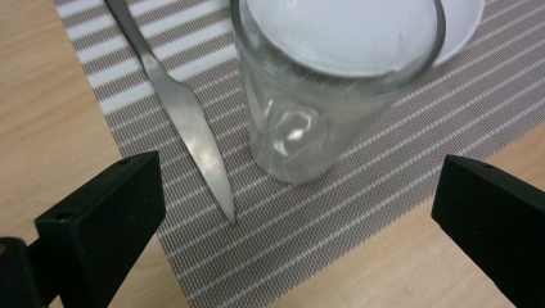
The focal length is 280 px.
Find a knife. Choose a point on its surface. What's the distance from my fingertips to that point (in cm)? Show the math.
Where the fingertips would meet: pixel (296, 172), depth ≈ 11.4 cm
Knife: pixel (194, 122), depth ≈ 18.2 cm
Forward = object depth - fingertip depth = 18.2 - 11.4 = 6.8 cm
Right of the fingertips ≈ -6.1 cm
Down from the fingertips ≈ -2.8 cm
Distance = √(forward² + right² + down²) = √(6.8² + (-6.1)² + (-2.8)²) = 9.6 cm
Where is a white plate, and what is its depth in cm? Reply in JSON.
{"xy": [458, 26], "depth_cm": 20.3}
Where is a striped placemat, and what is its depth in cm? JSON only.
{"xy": [360, 212], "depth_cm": 17.2}
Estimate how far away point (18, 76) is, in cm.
19.1
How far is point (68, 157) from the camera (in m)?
0.17
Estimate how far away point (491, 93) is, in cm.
20.3
